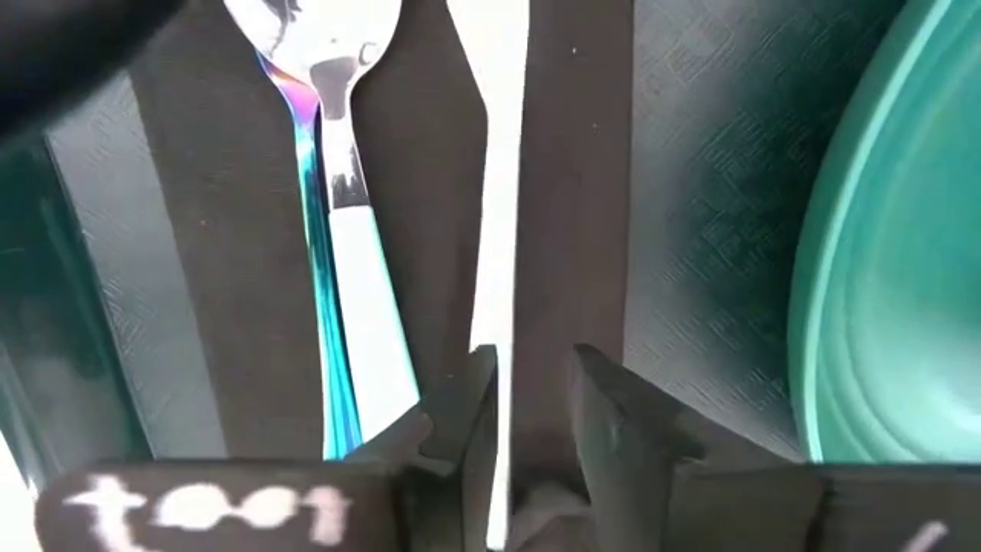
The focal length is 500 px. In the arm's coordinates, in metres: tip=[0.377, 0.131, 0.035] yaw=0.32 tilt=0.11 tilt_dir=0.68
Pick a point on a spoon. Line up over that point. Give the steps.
Spoon: at (328, 138)
Where the gripper would land: (516, 306)
Offset right in the image ≈ -0.048 m
Offset up in the image ≈ 0.048 m
Image right, in the arm's axes = (cos(yaw), sin(yaw)) = (cos(0.32), sin(0.32)) = (0.949, 0.315)
Image up, in the arm's axes = (-sin(yaw), cos(yaw)) = (-0.315, 0.949)
Move = offset right × image right + offset up × image up = -0.048 × (0.949, 0.315) + 0.048 × (-0.315, 0.949) = (-0.061, 0.030) m
Goal = tip + move = (0.377, 0.131) + (-0.061, 0.030) = (0.316, 0.161) m
Length of the move = √((-0.061)² + 0.030²) = 0.068 m
Lined up before the move (within 0.02 m)? 0.068 ≥ 0.02, so no
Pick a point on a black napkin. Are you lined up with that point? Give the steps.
Black napkin: at (414, 169)
Where the gripper would land: (516, 306)
Offset right in the image ≈ -0.027 m
Offset up in the image ≈ 0.039 m
Image right, in the arm's axes = (cos(yaw), sin(yaw)) = (cos(0.32), sin(0.32)) = (0.949, 0.315)
Image up, in the arm's axes = (-sin(yaw), cos(yaw)) = (-0.315, 0.949)
Move = offset right × image right + offset up × image up = -0.027 × (0.949, 0.315) + 0.039 × (-0.315, 0.949) = (-0.038, 0.029) m
Goal = tip + move = (0.377, 0.131) + (-0.038, 0.029) = (0.339, 0.160) m
Length of the move = √((-0.038)² + 0.029²) = 0.048 m
Lined up (within 0.02 m)? 0.048 ≥ 0.02, so no
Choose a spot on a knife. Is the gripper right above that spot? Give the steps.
Knife: at (501, 183)
Where the gripper would land: (516, 306)
Offset right in the image ≈ -0.004 m
Offset up in the image ≈ 0.036 m
Image right, in the arm's axes = (cos(yaw), sin(yaw)) = (cos(0.32), sin(0.32)) = (0.949, 0.315)
Image up, in the arm's axes = (-sin(yaw), cos(yaw)) = (-0.315, 0.949)
Move = offset right × image right + offset up × image up = -0.004 × (0.949, 0.315) + 0.036 × (-0.315, 0.949) = (-0.015, 0.033) m
Goal = tip + move = (0.377, 0.131) + (-0.015, 0.033) = (0.362, 0.164) m
Length of the move = √((-0.015)² + 0.033²) = 0.036 m
Lined up (within 0.02 m)? 0.036 ≥ 0.02, so no
